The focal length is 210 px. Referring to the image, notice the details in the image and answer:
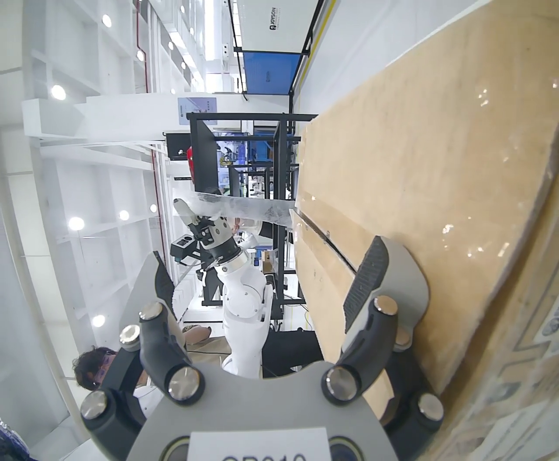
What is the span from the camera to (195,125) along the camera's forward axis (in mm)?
769

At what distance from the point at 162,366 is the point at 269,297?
40.7 cm

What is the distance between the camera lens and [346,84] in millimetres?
1870

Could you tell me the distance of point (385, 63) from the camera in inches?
50.47

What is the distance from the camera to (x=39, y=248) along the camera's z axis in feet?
9.913

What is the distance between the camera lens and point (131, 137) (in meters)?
3.369

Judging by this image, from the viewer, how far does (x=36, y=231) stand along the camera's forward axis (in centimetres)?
298.0

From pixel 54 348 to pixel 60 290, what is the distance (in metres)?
1.024

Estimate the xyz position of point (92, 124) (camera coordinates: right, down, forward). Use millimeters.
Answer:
(-2932, -1800, 3252)

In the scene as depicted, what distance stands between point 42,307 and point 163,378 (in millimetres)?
4859

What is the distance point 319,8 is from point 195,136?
305.5 cm

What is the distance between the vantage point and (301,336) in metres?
0.945

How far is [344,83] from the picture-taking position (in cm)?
190.6

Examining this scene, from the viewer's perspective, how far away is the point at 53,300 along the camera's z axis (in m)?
3.147

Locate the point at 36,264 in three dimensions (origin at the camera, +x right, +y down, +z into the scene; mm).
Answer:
(-3608, 440, 3039)

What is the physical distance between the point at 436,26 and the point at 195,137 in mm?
1230

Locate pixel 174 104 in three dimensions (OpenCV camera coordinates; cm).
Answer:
(-158.2, -209.1, 328.9)
